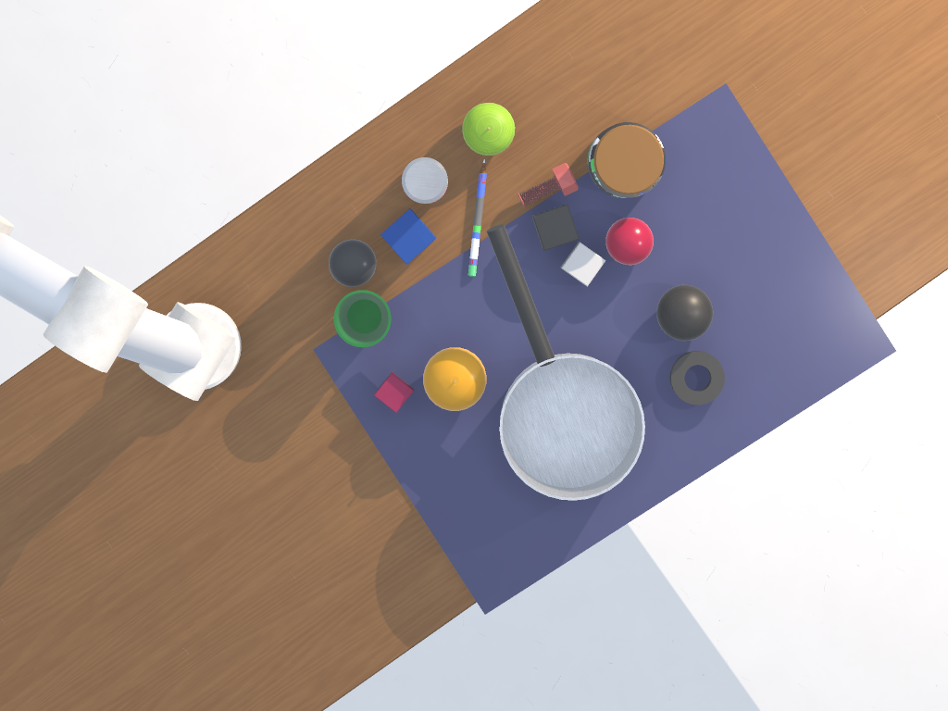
Not the pixel distance, the real one: how far is the ball at pixel x=684, y=312 from the bolt at pixel x=553, y=184, in m? Leave out the unit. -> 0.22
What's the depth to the bolt at pixel x=553, y=184, in m? Leave out the unit. -> 3.26
Depth-wise, the spot at pixel x=797, y=455 or the spot at pixel x=168, y=604: which comes first? -> spot at pixel x=168, y=604
